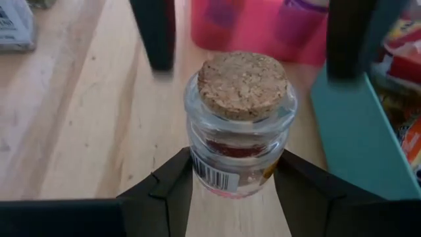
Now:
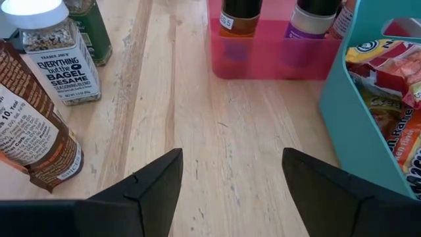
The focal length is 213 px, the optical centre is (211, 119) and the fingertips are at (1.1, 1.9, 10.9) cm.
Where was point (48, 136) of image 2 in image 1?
out of view
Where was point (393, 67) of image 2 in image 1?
[413, 54]
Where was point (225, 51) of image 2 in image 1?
[208, 10]
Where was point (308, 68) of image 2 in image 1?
[303, 49]
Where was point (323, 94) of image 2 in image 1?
[317, 81]
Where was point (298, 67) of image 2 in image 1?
[292, 45]
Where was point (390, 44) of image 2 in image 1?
[409, 27]
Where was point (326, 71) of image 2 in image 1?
[323, 55]
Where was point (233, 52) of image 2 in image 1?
[217, 14]
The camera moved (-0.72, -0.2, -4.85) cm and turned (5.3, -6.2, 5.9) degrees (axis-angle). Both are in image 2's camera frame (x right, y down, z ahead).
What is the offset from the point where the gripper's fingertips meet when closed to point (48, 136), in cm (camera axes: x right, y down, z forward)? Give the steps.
Same point in image 1: out of view, so can't triangulate
Estimated depth ~ 16.2 cm
Right of the camera ~ -12.6 cm
Down from the camera ~ 1.3 cm
From the fingertips = (right, down, depth) - fingertips = (-12.6, 1.3, 16.2) - (1.1, 1.9, 10.9) = (-13.7, -0.6, 5.3) cm
Would the fingertips close on that exact spot? no
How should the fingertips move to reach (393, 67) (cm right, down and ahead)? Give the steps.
Same point in image 1: (413, 54)
Lens distortion: small
With the camera's turn undone = (413, 54) rotated by (-5.3, 6.2, -5.9) degrees = (447, 46)
Disparity in x = 447 - 393 = 54 px
Pixels from centre = 447 - 211 = 236 px
Depth = (focal length * move right - pixels from centre * move ahead) / disparity = (213 * (-0.72) - 236 * (-4.85)) / 54 = (-153.36 - (-1144.6)) / 54 = 991.24 / 54 = 18.4 cm
Right of the camera ~ 15.9 cm
Down from the camera ~ -4.5 cm
From the fingertips = (right, down, depth) - fingertips = (15.9, -4.5, 18.4) - (1.1, 1.9, 10.9) = (14.8, -6.4, 7.5) cm
Would the fingertips close on that exact spot? no
